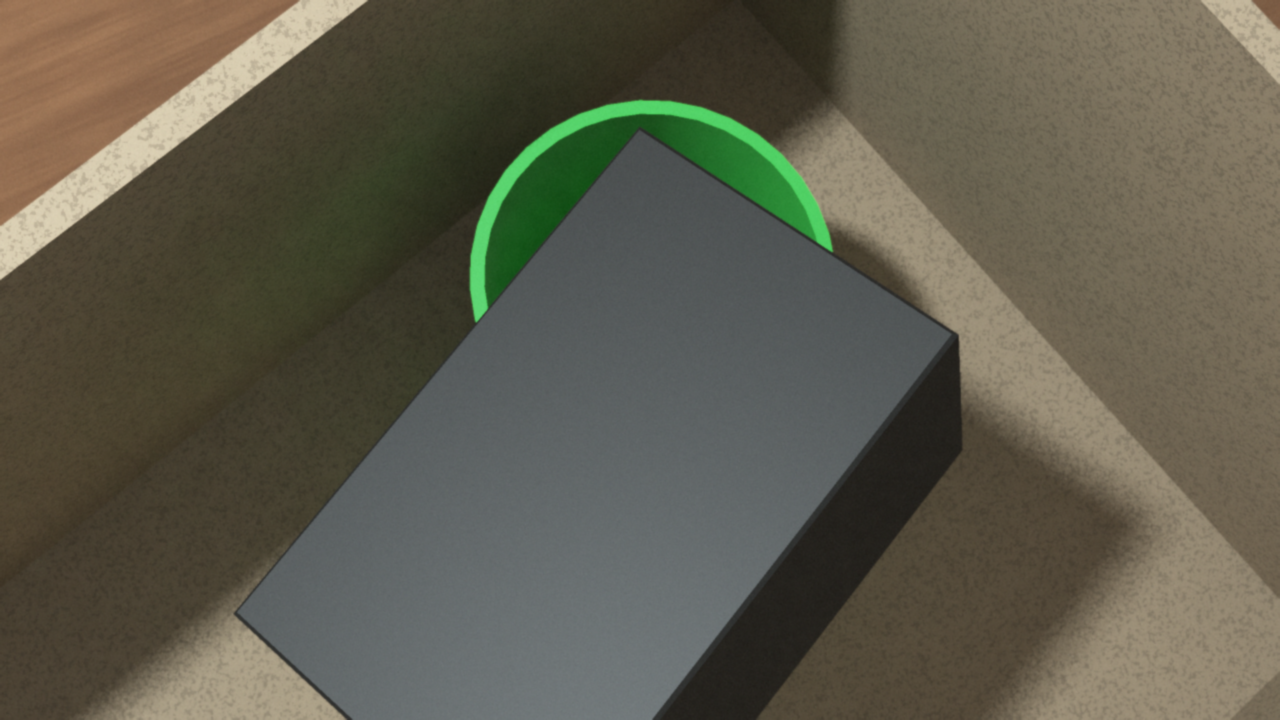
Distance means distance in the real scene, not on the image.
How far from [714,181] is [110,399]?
16.0 cm

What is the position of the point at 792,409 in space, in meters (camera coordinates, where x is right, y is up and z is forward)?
(0.024, -0.008, 0.242)

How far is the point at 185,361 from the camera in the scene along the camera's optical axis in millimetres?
356

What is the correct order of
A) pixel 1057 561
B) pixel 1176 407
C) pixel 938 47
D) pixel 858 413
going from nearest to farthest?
pixel 858 413
pixel 938 47
pixel 1176 407
pixel 1057 561

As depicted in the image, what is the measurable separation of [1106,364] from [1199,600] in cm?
7.3

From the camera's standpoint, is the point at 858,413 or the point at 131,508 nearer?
the point at 858,413

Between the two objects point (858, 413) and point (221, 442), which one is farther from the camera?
point (221, 442)

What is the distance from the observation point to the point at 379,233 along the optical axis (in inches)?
15.07

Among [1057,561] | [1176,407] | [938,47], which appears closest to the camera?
[938,47]

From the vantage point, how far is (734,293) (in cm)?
25.0

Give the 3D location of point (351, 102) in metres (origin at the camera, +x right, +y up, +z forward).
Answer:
(-0.057, 0.050, 0.296)

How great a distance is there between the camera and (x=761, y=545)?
0.772 ft

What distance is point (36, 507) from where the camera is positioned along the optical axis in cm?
36.7

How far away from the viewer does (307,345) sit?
16.51 inches

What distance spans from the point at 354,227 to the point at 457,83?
0.170ft

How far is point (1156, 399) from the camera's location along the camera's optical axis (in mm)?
401

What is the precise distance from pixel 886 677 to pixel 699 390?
0.20 metres

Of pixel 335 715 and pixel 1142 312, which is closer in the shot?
pixel 1142 312

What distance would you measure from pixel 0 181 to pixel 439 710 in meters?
0.26

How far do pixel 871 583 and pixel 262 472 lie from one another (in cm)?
17.0

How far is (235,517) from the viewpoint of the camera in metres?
0.41

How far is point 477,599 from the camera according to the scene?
24.2 centimetres

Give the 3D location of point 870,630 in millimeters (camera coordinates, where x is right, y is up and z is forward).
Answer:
(63, -74, 416)
